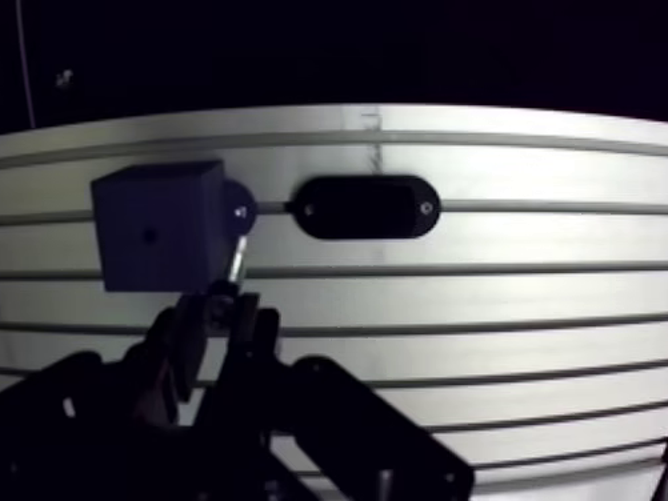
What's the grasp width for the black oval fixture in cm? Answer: 4.4
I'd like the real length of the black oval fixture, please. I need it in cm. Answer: 10.8
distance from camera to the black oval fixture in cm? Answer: 35.4
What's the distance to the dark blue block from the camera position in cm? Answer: 30.7
